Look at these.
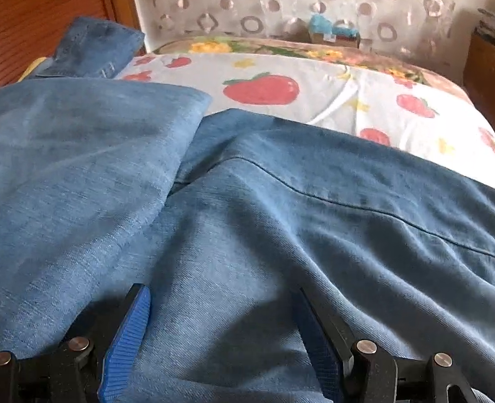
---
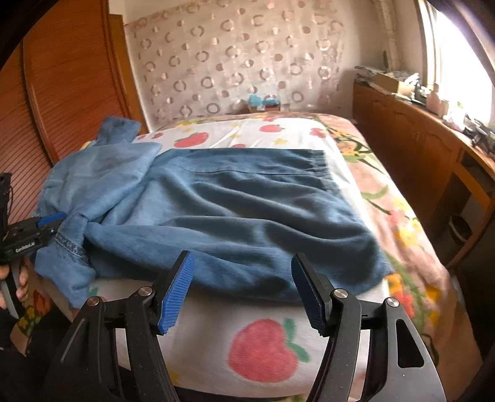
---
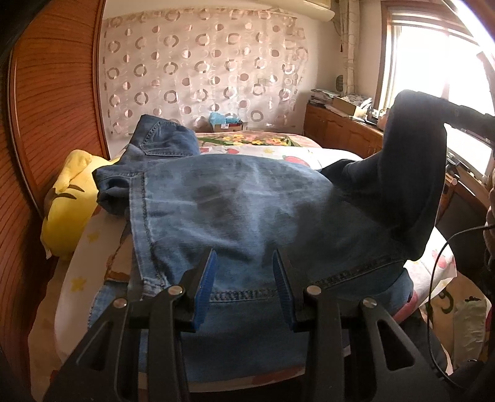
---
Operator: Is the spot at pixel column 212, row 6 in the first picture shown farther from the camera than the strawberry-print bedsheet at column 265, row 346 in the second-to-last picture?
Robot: yes
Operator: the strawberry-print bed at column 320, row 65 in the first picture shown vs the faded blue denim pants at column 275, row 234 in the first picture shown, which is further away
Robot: strawberry-print bed
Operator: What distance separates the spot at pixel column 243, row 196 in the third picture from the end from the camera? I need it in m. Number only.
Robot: 0.141
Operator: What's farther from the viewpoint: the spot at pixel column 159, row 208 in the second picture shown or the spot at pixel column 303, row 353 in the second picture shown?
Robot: spot at pixel column 159, row 208 in the second picture shown
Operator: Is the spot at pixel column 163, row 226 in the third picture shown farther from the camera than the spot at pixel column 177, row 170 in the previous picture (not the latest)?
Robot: no
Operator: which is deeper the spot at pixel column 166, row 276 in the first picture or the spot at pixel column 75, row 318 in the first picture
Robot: spot at pixel column 166, row 276 in the first picture
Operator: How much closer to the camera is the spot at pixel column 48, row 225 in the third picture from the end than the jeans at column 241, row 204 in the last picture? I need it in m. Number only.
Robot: 0.095
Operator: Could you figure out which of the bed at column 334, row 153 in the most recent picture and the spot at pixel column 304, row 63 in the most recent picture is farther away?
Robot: spot at pixel column 304, row 63 in the most recent picture
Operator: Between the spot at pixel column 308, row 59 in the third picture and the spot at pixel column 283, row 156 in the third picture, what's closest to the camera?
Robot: spot at pixel column 283, row 156 in the third picture
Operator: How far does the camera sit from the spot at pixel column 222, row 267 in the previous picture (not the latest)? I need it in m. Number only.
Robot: 0.128
